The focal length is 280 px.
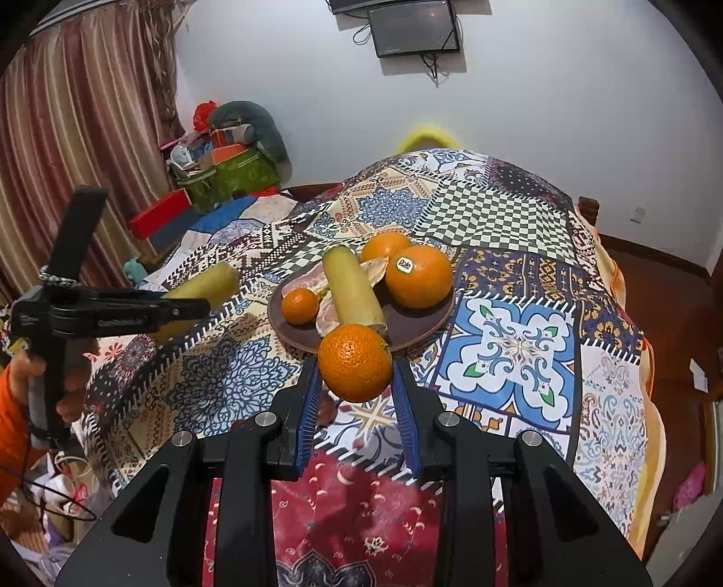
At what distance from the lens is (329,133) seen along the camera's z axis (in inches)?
54.41

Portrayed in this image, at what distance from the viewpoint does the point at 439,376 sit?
0.681 ft

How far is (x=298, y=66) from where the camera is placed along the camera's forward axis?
1122mm

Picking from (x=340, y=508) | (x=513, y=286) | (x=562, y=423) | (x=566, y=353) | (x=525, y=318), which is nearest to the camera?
(x=340, y=508)

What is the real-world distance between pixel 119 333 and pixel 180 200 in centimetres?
113.3

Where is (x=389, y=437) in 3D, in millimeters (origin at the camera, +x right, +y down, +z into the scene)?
(26, 97, 180)

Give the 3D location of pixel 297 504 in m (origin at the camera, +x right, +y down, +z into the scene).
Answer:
(-0.037, 0.136, 0.147)

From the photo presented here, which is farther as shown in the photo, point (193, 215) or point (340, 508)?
point (193, 215)

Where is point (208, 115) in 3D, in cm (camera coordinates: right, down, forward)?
(-100.8, -128.4, 144.1)

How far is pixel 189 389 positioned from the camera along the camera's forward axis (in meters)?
0.24

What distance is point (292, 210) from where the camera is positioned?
0.99 metres

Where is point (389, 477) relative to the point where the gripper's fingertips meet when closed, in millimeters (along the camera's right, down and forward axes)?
(23, 80, 27)

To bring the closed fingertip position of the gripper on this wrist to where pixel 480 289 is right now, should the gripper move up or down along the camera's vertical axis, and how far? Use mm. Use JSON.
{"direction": "up", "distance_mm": 48}

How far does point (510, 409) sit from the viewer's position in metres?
0.18

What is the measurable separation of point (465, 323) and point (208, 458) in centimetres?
23.4

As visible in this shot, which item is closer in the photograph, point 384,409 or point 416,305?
point 384,409

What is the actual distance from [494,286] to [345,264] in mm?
165

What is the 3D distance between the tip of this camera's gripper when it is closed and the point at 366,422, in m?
0.08

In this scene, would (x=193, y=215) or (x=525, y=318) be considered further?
(x=193, y=215)

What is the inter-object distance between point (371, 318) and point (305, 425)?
134mm

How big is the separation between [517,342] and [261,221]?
94.4cm

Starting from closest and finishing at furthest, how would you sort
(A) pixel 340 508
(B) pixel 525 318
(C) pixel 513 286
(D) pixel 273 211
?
(A) pixel 340 508, (B) pixel 525 318, (C) pixel 513 286, (D) pixel 273 211

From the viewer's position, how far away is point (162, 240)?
0.94 meters

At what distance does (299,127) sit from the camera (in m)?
1.41

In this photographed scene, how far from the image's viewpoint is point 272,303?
0.970 ft

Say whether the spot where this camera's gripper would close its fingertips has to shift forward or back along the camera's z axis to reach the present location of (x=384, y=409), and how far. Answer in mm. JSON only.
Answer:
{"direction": "forward", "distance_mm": 70}

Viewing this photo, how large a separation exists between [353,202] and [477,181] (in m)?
0.26
